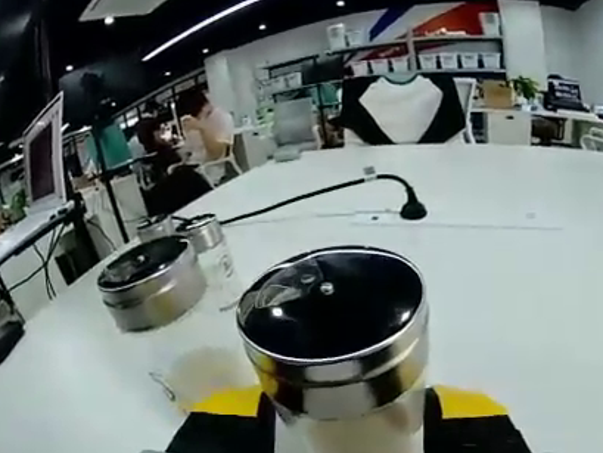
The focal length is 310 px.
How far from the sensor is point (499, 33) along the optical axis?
323.1cm

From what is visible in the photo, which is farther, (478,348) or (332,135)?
(332,135)

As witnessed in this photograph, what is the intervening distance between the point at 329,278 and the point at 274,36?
6311 millimetres

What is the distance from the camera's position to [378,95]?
109.7 centimetres

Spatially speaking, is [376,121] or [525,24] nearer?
[376,121]

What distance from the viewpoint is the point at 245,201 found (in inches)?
25.18

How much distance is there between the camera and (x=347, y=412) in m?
0.069

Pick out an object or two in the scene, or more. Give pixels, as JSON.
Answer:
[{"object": "glass seasoning bottle", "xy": [335, 338]}]

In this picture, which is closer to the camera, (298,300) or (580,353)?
(298,300)

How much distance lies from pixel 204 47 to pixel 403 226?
6.470 m

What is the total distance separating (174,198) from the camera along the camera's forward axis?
78.69 inches

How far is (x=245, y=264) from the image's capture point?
0.376 metres

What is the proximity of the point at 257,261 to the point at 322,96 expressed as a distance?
143.83 inches

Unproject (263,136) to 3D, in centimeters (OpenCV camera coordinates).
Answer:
(-42.9, -96.5, 324.6)

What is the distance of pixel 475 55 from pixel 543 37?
118.7 centimetres

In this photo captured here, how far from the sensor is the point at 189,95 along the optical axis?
6.115ft

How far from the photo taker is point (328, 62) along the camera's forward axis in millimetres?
3444

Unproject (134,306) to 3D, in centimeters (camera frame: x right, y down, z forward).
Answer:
(-7.2, 3.2, 11.5)
